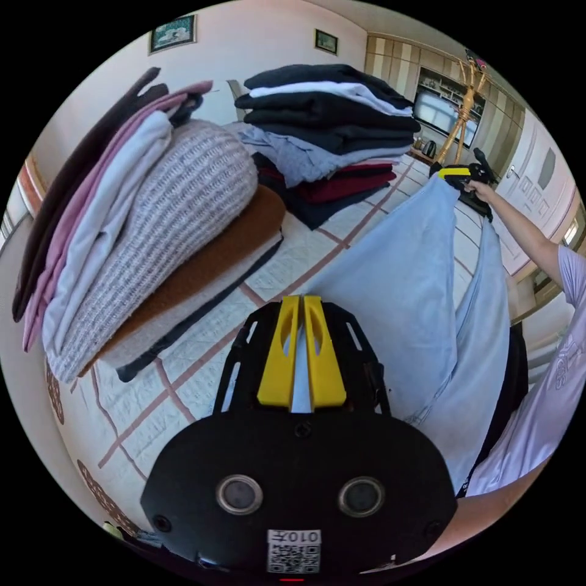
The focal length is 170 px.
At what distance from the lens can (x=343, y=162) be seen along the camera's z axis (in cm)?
26.2

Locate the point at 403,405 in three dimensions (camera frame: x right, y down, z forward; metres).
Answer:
(0.170, 0.166, 0.205)

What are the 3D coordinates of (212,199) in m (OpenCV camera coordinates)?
(-0.091, -0.110, 0.159)

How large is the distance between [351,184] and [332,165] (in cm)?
15.9

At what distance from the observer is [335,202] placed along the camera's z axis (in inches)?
16.00

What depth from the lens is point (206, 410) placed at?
9.14 inches

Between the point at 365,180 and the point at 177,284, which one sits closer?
the point at 177,284

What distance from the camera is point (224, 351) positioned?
10.92 inches

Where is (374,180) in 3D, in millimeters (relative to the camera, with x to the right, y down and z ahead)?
(251, -371, 428)

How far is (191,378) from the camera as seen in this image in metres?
0.254

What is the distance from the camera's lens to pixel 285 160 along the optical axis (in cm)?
27.4

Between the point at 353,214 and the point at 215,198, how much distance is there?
405 millimetres

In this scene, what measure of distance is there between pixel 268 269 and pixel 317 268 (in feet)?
0.340

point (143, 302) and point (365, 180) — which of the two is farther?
point (365, 180)

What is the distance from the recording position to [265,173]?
1.447 feet

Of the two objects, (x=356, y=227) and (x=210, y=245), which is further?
(x=356, y=227)

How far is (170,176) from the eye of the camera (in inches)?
4.69

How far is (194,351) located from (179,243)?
201 millimetres

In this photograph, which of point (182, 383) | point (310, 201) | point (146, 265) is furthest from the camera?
point (310, 201)

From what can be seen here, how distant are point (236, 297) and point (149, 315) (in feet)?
0.535

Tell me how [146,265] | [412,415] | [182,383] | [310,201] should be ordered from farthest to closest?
[310,201], [182,383], [412,415], [146,265]

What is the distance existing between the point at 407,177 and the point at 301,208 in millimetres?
693

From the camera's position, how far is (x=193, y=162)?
12.4 centimetres
